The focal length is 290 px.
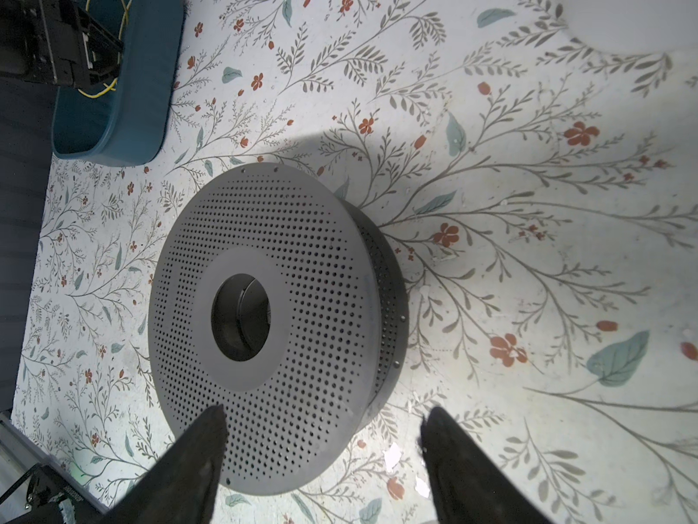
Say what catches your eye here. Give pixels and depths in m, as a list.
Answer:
- perforated spool (306, 272): 0.173 m

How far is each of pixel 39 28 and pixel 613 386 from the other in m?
0.478

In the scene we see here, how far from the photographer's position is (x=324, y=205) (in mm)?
172

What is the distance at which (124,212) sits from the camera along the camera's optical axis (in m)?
0.378

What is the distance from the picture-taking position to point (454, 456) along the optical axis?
7.6cm

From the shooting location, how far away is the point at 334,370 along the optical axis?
160mm

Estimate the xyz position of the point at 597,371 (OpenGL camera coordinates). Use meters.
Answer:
(0.132, -0.055, -0.171)

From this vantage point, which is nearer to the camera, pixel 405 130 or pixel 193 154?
pixel 405 130

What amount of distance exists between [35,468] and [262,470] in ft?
1.571

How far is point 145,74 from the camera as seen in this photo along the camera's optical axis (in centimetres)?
32.2

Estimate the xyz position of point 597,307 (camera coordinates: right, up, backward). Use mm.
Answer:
(135, -23, -173)

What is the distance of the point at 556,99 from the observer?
0.188 metres

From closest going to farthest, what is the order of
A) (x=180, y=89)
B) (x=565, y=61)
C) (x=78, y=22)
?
(x=565, y=61) → (x=78, y=22) → (x=180, y=89)

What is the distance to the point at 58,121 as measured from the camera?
0.362 meters

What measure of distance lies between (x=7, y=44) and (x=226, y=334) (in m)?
0.289

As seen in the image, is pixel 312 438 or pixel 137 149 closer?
pixel 312 438

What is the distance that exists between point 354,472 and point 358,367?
11.2 cm

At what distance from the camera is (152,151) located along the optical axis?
35.1cm
